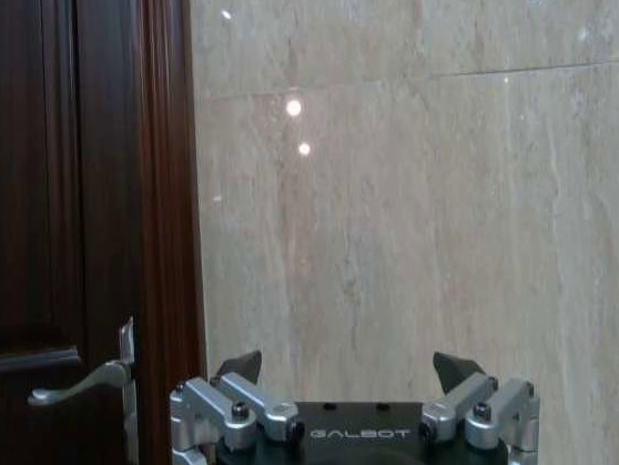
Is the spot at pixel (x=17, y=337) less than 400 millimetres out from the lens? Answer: no
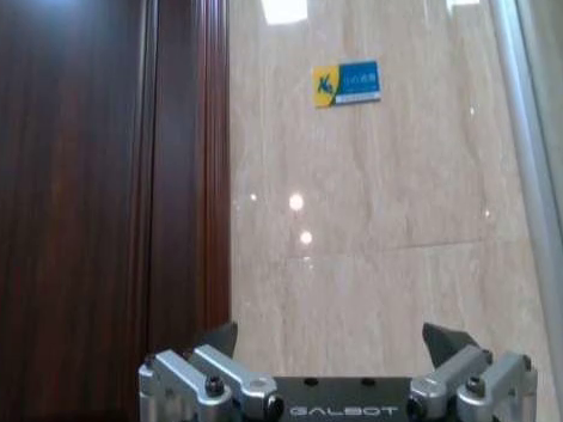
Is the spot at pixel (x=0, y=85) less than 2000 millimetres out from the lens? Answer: yes
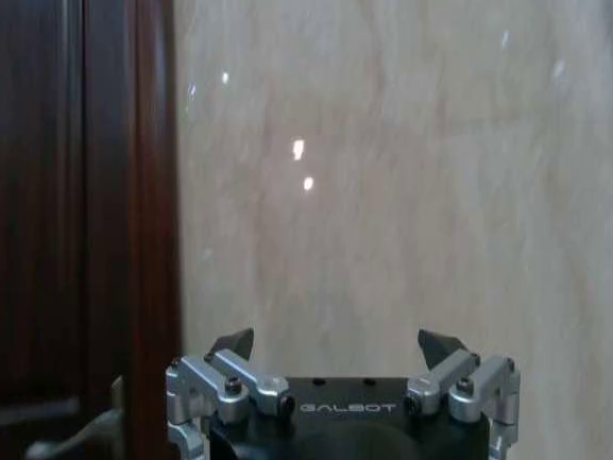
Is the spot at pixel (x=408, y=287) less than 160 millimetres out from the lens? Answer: no
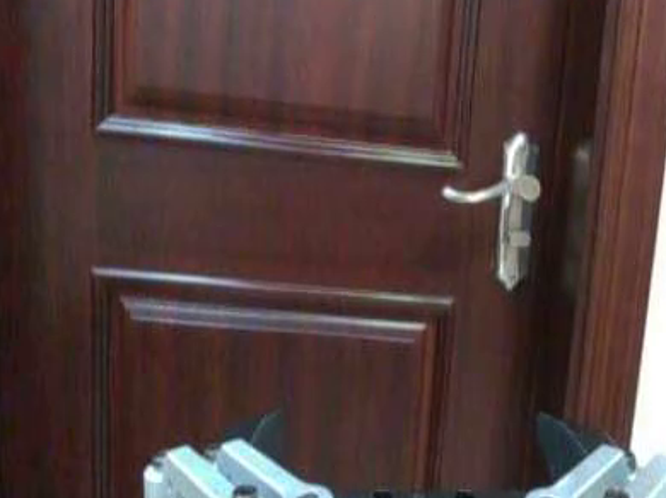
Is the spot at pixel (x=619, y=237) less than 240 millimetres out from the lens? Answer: no
